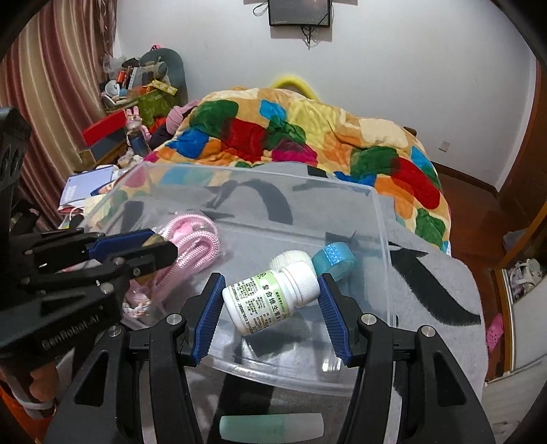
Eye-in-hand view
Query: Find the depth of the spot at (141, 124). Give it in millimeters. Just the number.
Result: 867
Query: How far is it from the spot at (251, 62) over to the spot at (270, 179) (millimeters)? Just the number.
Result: 1540
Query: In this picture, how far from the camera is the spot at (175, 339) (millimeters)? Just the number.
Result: 66
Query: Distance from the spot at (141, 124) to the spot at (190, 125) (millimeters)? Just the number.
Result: 546
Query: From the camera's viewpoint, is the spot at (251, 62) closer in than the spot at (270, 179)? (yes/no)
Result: no
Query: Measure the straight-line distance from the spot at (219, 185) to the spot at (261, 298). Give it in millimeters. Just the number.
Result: 138
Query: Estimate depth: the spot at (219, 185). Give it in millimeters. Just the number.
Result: 205
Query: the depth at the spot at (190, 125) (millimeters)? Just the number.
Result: 588
